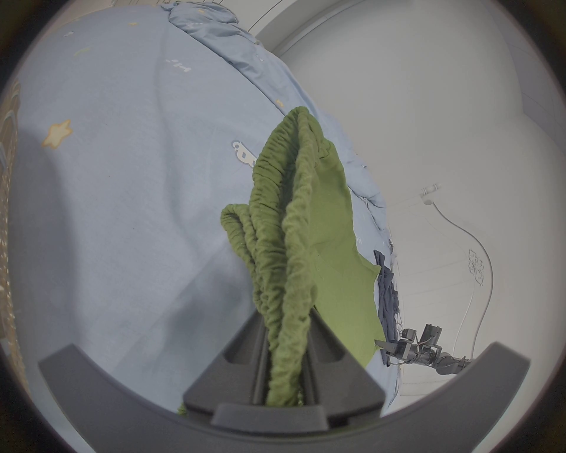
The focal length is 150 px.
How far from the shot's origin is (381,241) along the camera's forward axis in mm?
775

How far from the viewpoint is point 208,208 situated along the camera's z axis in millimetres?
139

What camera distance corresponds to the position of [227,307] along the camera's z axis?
0.121 m

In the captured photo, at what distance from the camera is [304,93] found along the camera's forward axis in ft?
1.299

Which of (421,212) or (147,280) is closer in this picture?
(147,280)

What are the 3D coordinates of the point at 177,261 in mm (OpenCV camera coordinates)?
(-84, 27, 104)

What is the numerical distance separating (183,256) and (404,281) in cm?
115.0

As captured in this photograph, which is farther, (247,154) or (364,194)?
(364,194)

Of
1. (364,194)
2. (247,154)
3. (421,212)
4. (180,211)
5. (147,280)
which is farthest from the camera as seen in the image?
(421,212)

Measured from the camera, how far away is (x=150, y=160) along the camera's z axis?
0.105 m

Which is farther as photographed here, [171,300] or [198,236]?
[198,236]

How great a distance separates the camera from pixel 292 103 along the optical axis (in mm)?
377

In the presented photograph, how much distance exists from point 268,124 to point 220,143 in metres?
0.157

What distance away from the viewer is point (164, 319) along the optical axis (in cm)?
8.2

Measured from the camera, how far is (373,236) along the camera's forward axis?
661 millimetres

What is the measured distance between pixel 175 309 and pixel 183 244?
52mm

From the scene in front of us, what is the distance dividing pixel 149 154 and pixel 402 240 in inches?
51.72

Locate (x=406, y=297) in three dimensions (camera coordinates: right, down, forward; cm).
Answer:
(76.5, 43.7, 72.9)

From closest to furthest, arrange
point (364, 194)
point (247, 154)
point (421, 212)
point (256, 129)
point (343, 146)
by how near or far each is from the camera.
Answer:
point (247, 154)
point (256, 129)
point (343, 146)
point (364, 194)
point (421, 212)

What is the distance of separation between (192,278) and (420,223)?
4.378 feet

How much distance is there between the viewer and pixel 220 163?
0.544 feet

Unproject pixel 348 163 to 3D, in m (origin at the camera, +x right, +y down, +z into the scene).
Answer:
(0.251, -0.241, 0.533)

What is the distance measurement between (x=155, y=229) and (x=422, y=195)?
153.1 cm
